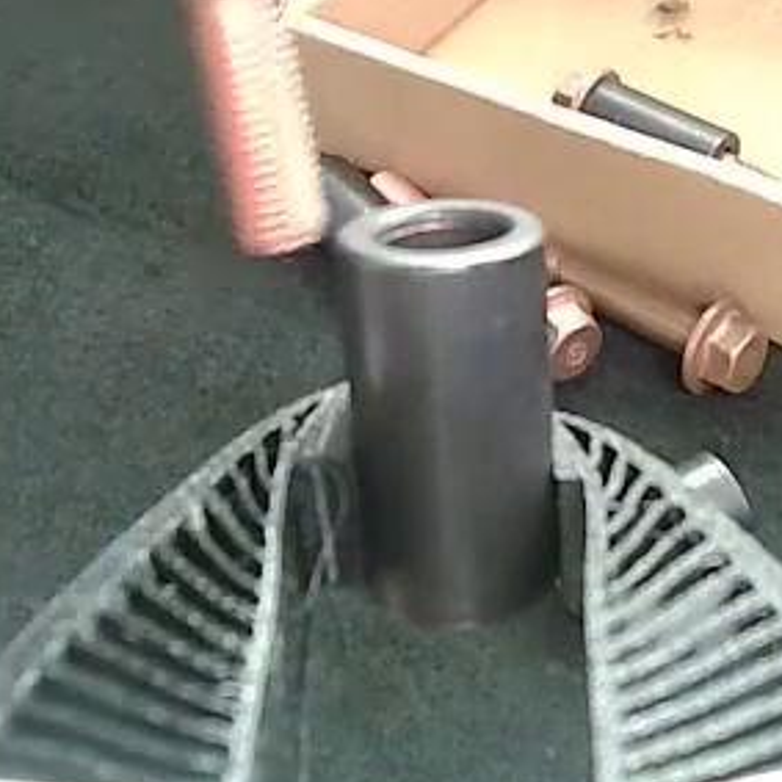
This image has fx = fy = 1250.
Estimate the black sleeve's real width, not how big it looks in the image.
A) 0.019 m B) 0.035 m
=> A) 0.019 m
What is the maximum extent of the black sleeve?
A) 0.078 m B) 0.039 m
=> B) 0.039 m
